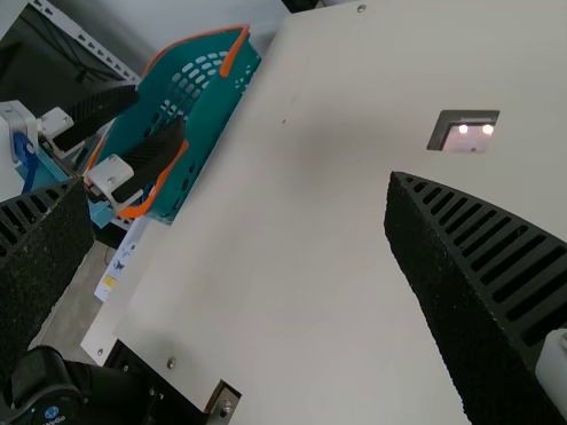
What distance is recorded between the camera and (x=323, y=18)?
27.64 inches

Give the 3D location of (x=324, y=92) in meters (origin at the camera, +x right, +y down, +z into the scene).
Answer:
(0.057, -0.168, 0.622)

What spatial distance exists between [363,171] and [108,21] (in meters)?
1.07

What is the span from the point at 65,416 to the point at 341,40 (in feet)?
1.94

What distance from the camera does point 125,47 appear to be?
1.36 m

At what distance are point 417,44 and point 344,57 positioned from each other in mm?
110

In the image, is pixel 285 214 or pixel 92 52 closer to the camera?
pixel 285 214

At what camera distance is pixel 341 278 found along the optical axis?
47.2 cm

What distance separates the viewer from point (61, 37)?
125.0 centimetres

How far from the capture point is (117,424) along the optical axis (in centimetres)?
53.0

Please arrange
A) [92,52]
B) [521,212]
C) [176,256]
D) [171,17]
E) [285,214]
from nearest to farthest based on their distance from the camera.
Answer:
[521,212]
[285,214]
[176,256]
[171,17]
[92,52]

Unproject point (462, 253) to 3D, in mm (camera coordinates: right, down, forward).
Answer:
(33, 7, 83)

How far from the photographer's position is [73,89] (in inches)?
47.92

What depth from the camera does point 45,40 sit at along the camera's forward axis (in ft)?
4.08

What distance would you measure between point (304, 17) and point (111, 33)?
0.83m

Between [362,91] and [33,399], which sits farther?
[362,91]

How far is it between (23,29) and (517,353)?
1470 millimetres

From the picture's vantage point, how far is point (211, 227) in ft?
2.10

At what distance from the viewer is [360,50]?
0.62m

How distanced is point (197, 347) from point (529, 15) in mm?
530

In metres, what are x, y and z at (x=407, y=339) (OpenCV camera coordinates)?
(0.108, 0.111, 0.403)

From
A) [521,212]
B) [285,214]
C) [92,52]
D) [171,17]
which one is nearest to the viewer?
[521,212]

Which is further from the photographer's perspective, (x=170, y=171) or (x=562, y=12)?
(x=170, y=171)
